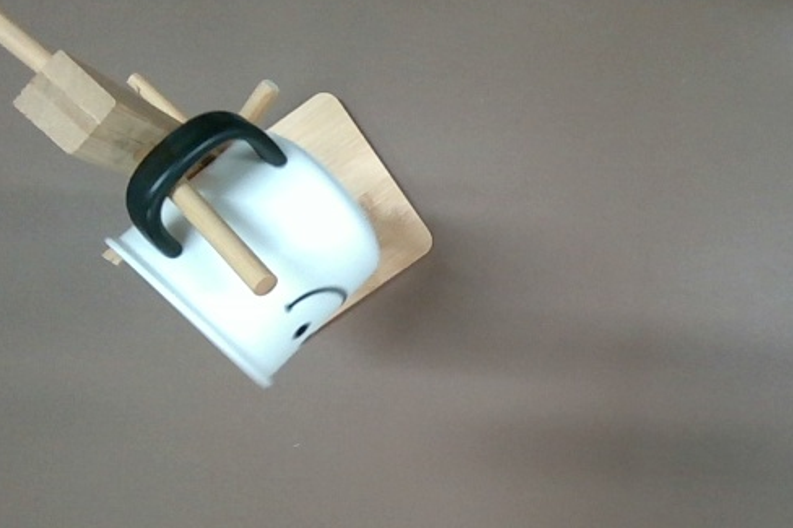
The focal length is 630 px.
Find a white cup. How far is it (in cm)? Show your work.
Position in the image: (290, 212)
Opposite edges: (185, 315), (322, 169)
Size in the image = √((322 - 185)² + (315 - 169)²) = 200 px
Physical size ≈ 8.6 cm
Distance from the camera = focal length × physical size / size in the image = 630 × 8.6 / 200 = 27.1 cm
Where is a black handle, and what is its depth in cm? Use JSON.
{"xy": [203, 134], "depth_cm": 23.4}
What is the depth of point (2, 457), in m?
0.556
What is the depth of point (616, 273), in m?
0.563
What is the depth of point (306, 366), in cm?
56.0
